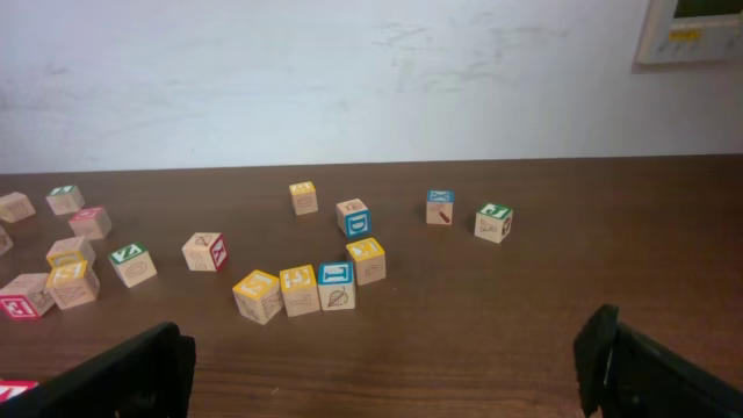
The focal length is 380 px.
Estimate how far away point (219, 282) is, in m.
0.389
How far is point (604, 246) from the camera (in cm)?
40.1
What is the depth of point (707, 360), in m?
0.275
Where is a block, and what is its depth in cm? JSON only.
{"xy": [259, 300], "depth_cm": 32.1}
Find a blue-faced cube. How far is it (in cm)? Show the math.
Position in the image: (352, 210)
Edges: (338, 222), (368, 214)
Size in the image = sqrt((368 - 338)**2 + (222 - 214)**2) = 31 px
True size ~ 3.7 cm
Depth = focal length * true size / size in the image = 380 * 3.7 / 31 = 45.4 cm
